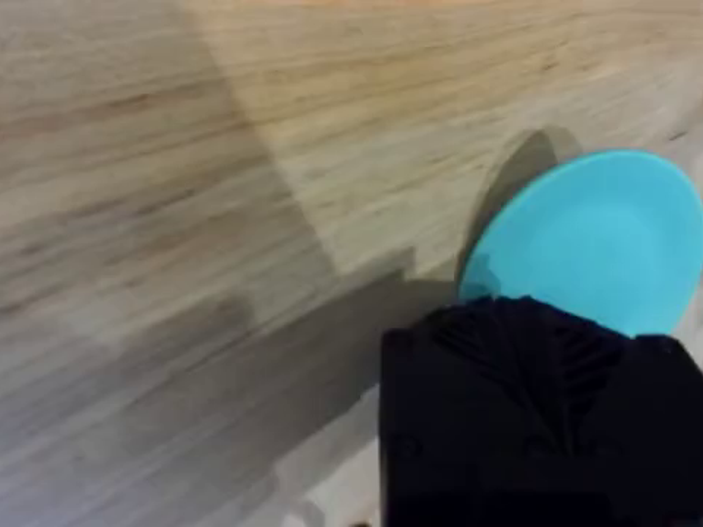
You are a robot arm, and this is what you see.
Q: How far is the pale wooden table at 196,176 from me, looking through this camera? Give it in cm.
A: 11.4 centimeters
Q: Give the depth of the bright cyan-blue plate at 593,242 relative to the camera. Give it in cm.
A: 19.7 centimeters
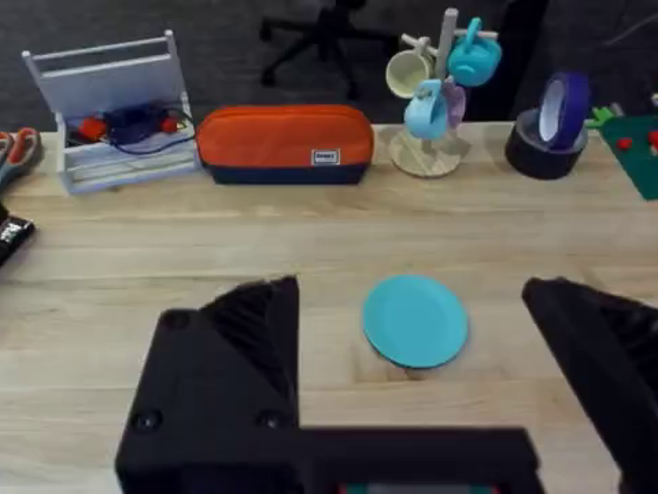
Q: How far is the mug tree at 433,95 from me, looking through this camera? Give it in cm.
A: 60.8 centimeters
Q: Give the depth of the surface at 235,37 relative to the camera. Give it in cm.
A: 229.8 centimeters
